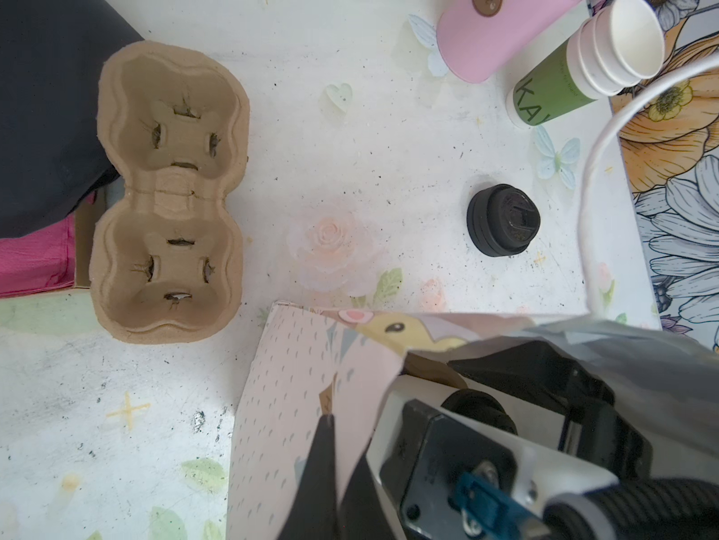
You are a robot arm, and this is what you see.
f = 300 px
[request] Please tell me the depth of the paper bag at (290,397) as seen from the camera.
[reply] 0.148 meters.
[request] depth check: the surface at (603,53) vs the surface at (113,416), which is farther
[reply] The surface at (603,53).
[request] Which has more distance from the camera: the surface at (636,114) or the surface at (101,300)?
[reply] The surface at (636,114).
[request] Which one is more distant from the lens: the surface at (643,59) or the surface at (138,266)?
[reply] The surface at (643,59).
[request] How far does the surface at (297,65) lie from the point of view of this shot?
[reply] 0.336 meters.
